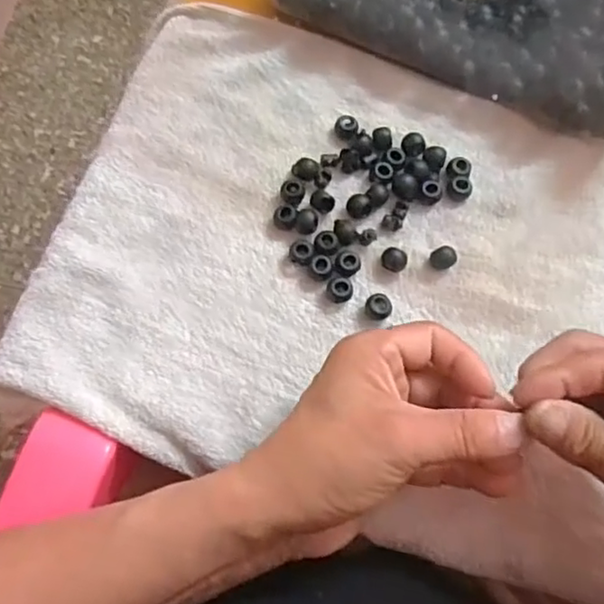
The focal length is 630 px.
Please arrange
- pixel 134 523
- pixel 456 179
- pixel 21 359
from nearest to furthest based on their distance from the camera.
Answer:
pixel 134 523
pixel 21 359
pixel 456 179

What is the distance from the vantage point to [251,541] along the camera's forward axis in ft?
0.910

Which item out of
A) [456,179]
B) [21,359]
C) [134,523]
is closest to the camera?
[134,523]

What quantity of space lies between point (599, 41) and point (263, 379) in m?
0.297

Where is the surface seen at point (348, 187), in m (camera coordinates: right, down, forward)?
(0.029, -0.074, 0.401)

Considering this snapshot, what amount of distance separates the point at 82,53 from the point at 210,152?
0.770 m

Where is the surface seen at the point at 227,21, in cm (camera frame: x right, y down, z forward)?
(-5.3, -20.0, 42.7)

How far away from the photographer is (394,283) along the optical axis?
0.386m

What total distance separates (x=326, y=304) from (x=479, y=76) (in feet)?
0.597

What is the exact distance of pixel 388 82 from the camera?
0.419 metres

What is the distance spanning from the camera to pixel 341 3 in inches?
15.37

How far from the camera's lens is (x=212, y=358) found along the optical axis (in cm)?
36.4

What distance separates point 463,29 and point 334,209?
15.0 centimetres

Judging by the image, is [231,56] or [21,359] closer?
[21,359]

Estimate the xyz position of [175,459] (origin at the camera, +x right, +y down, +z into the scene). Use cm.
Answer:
(-7.1, 8.7, 35.4)

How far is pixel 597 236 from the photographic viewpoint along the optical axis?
401 mm

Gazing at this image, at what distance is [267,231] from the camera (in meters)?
0.389

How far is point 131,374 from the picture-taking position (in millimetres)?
358

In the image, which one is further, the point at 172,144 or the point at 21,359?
the point at 172,144

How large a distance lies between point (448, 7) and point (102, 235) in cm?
27.9

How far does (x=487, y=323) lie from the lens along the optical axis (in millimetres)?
383

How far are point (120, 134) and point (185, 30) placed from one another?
0.301 ft

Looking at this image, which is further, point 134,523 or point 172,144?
point 172,144
